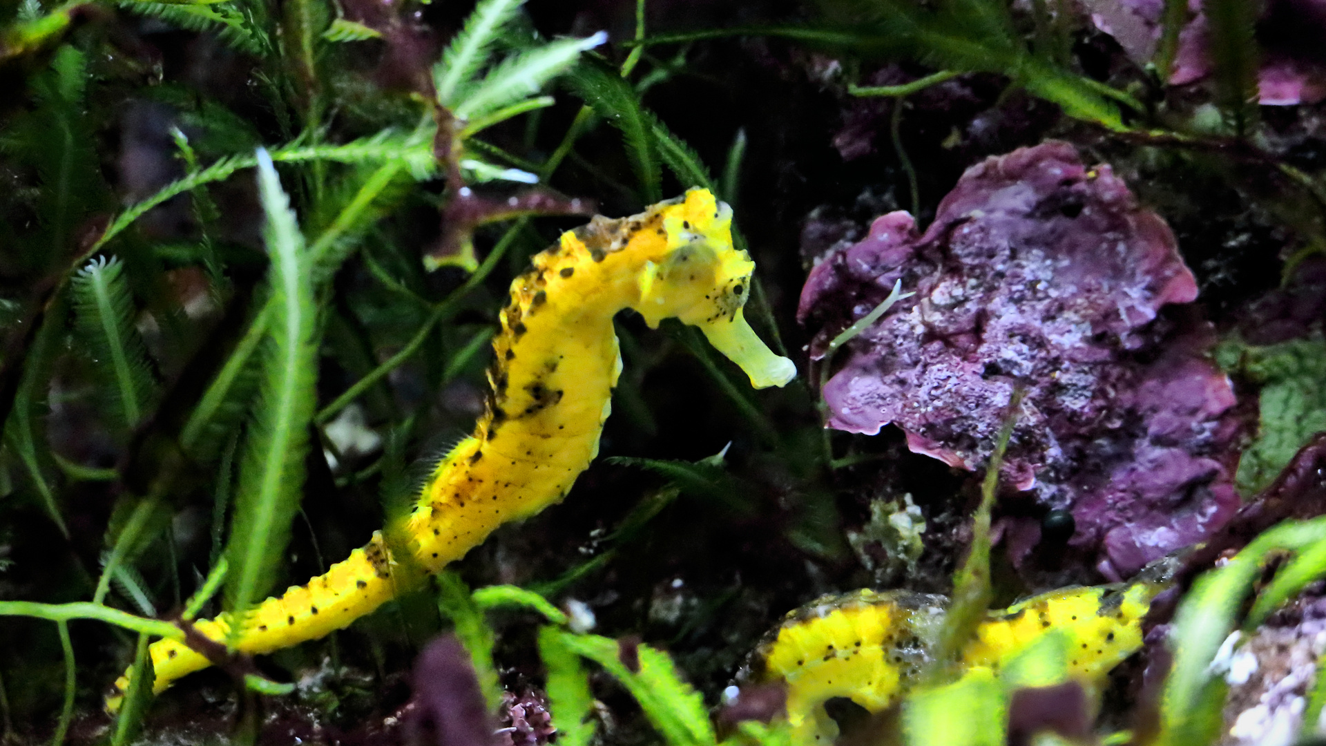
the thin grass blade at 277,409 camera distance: 0.097 metres
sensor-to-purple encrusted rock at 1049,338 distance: 0.132 metres
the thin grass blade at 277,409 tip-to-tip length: 0.053 metres
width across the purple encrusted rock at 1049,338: 0.048 metres
